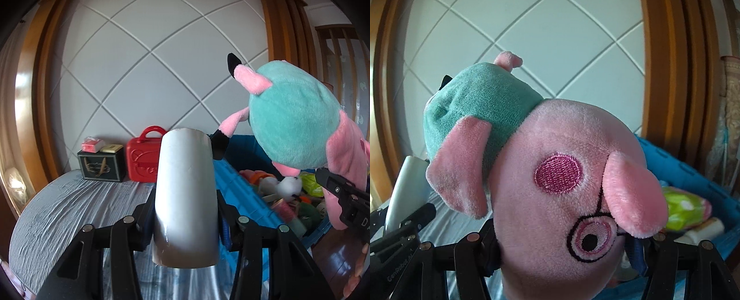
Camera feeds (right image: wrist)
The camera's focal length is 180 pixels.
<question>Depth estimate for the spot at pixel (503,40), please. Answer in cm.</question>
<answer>71.3</answer>
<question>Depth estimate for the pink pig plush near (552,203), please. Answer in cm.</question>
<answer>7.0</answer>
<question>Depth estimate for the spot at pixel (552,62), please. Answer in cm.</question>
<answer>75.9</answer>
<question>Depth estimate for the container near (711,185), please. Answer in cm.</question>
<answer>28.3</answer>
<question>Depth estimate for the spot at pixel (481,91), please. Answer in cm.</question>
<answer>8.1</answer>
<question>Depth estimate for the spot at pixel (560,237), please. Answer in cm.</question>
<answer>6.7</answer>
